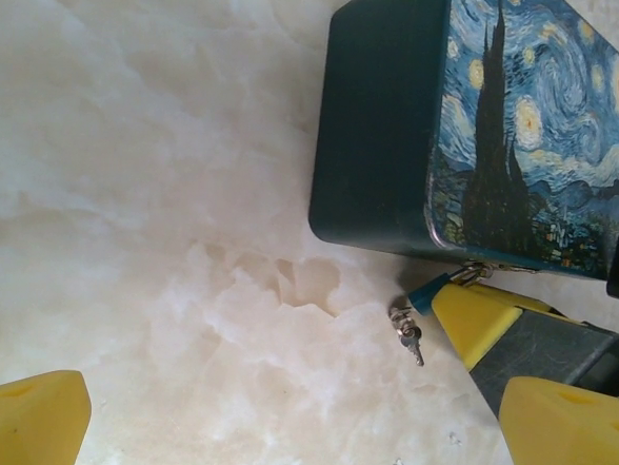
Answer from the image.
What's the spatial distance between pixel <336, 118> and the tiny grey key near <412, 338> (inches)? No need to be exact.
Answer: 5
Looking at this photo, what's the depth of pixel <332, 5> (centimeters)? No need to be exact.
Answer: 22
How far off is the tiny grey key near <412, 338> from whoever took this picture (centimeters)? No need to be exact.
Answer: 25
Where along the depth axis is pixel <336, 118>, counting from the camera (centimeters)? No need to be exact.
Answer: 20
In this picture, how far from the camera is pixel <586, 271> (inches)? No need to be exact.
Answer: 8
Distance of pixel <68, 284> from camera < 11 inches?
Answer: yes
